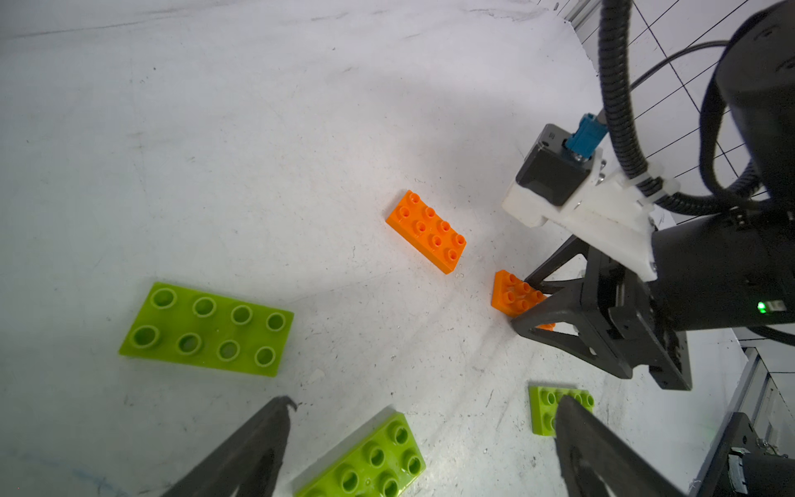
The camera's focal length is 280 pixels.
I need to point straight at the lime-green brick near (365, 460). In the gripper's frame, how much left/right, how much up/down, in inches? left 0.9; down 2.8
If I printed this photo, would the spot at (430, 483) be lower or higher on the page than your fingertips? lower
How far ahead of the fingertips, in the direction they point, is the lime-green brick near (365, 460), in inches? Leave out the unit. 0.8
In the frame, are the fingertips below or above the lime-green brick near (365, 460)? above
